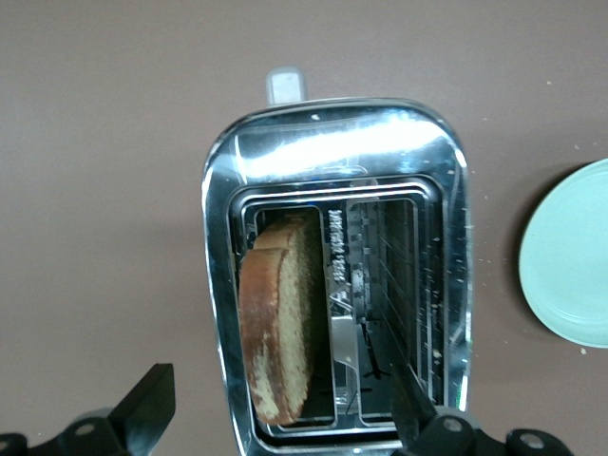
**need to line up on the mint-green plate at column 570, row 256, how much each way**
285 millimeters right, 17 millimeters up.

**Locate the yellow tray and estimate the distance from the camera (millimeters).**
I don't see the yellow tray anywhere in the frame.

**Find the toaster. Give the pixel, then the depth in millimeters.**
column 333, row 153, 193 millimeters

